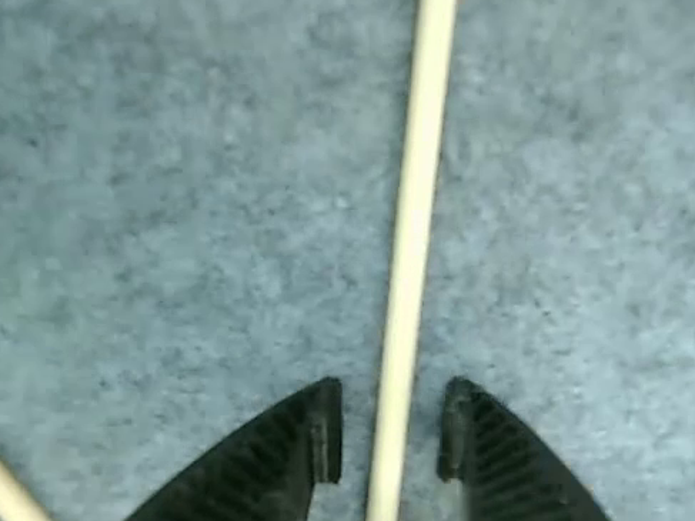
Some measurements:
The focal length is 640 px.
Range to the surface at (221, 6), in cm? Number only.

10.4

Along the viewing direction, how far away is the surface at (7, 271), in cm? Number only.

11.6

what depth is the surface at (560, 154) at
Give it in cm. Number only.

10.4

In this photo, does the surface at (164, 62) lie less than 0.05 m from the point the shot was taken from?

nope

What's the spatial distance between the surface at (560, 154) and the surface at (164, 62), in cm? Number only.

6.6

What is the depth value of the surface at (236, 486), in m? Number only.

0.094

